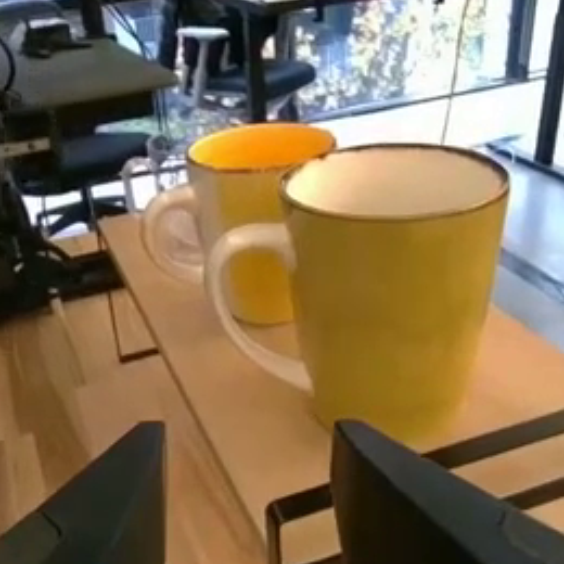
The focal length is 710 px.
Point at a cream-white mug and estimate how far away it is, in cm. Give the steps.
Pixel: (395, 283)
Opposite edges: (211, 249), (489, 307)
Size in the image = sqrt((489 - 211)**2 + (307 - 249)**2) = 284 px
Physical size ~ 12.0 cm
Depth = focal length * physical size / size in the image = 710 * 12.0 / 284 = 30.0 cm
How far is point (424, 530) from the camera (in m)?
0.073
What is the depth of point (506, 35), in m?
4.323
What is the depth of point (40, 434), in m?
0.597
